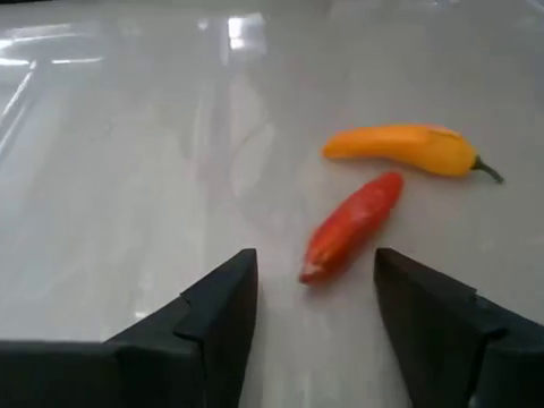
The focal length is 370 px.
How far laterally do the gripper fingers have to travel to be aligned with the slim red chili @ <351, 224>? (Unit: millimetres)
right by 11
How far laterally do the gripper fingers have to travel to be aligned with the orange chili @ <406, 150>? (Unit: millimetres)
right by 34
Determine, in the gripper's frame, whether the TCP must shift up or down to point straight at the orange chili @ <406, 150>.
up
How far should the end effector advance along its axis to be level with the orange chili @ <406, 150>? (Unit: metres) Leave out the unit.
0.035
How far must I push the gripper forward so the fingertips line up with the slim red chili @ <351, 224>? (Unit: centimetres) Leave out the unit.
0.8
